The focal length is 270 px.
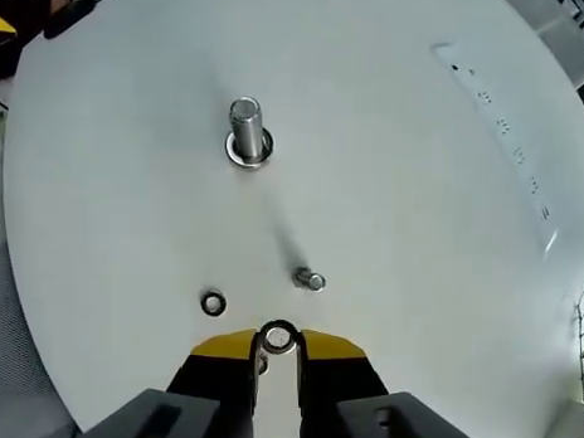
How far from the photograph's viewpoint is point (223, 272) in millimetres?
192

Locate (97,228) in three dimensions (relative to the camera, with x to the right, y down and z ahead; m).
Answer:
(-0.168, 0.009, 0.188)

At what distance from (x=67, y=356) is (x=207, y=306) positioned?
16.5 cm

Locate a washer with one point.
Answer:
(278, 339)

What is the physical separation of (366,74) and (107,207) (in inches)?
10.98

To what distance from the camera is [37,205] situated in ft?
0.60

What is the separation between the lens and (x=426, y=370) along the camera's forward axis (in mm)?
191

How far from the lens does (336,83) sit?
0.761 feet

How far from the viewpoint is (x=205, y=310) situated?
18.5 centimetres

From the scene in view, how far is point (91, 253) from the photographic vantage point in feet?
0.60

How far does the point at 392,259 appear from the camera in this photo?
0.675 feet

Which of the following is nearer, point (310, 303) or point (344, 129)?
point (310, 303)

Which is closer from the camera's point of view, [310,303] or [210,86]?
[310,303]

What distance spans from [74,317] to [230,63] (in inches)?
11.32

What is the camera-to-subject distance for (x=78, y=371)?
160mm

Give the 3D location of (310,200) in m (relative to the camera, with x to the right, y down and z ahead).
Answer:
(0.014, -0.014, 0.208)

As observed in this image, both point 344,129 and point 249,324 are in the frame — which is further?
point 344,129

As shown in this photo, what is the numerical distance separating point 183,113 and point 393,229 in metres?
0.21
